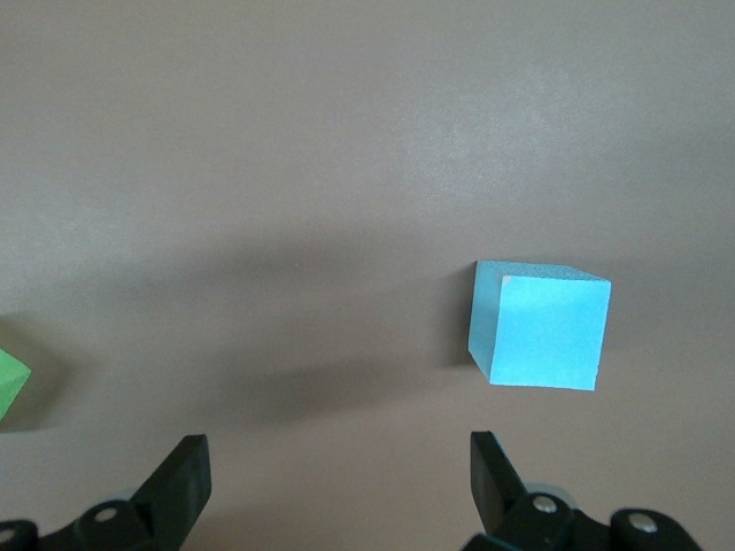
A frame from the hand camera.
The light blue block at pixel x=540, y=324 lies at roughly 236 mm from the camera.
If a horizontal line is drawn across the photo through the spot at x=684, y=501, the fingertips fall above it.
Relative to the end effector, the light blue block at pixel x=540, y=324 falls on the right.
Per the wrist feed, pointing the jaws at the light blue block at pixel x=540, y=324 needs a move up.
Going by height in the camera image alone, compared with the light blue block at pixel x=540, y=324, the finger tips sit lower.
